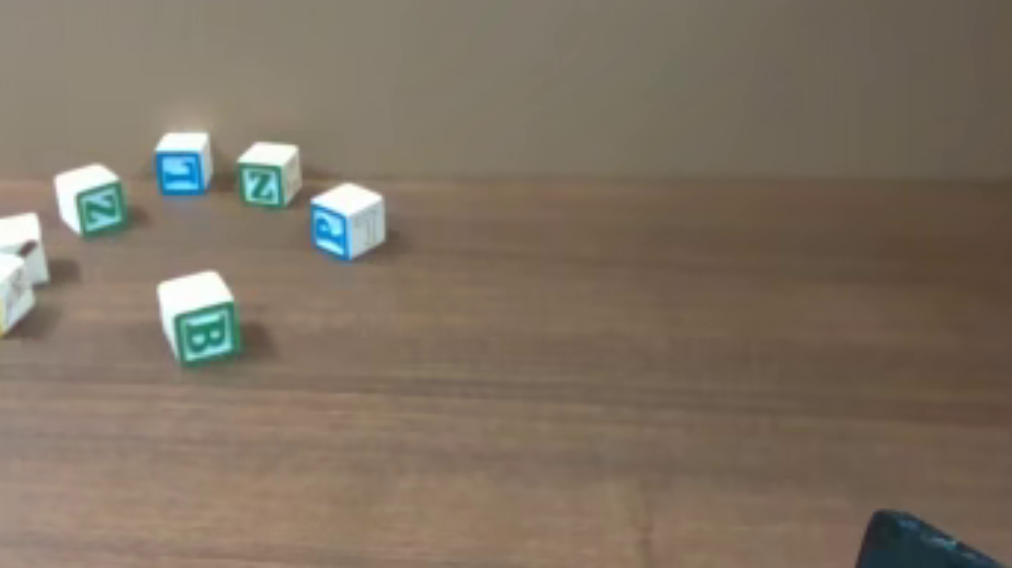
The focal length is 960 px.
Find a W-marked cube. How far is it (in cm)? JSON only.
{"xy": [350, 208], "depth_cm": 52.7}
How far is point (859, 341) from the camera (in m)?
0.45
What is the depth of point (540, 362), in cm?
44.4
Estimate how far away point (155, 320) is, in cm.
48.3
